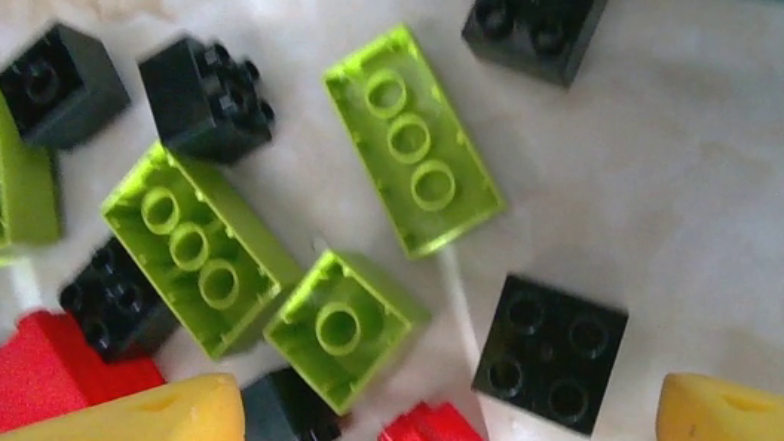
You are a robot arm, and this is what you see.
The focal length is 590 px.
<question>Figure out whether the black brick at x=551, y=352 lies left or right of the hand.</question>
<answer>Right, I think.</answer>
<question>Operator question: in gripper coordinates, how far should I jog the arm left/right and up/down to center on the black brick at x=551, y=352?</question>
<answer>Move 2.5 centimeters right and 2.8 centimeters down.</answer>
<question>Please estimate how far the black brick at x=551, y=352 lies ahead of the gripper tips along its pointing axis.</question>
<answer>Approximately 4.3 centimeters.</answer>
